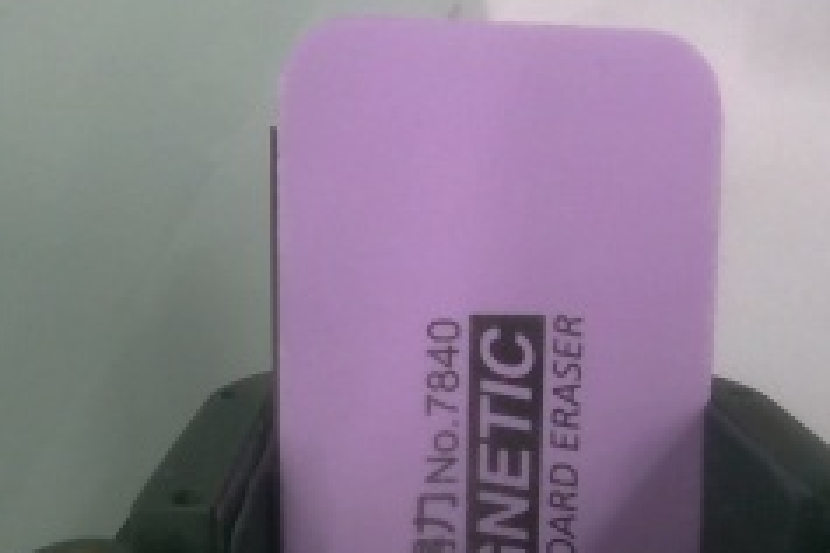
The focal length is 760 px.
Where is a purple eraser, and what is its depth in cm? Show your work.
Position in the image: (502, 148)
Opposite edges: (281, 411), (702, 411)
Apparent span = 702 - 281 = 421 px
Actual span ≈ 4.4 cm
Depth = focal length · actual span / apparent span = 760 · 4.4 / 421 = 7.9 cm
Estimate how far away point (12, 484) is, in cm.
17.8
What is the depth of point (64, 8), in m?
0.23
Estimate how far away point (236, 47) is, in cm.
22.5
